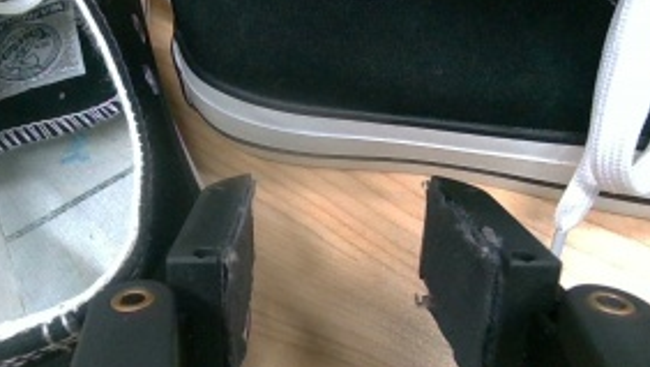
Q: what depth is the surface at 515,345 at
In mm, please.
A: 77 mm
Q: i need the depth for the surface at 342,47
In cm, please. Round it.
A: 13 cm
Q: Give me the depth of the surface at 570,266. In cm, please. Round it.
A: 15 cm
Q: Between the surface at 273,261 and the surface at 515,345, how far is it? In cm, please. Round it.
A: 9 cm
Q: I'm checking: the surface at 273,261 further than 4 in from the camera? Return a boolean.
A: True
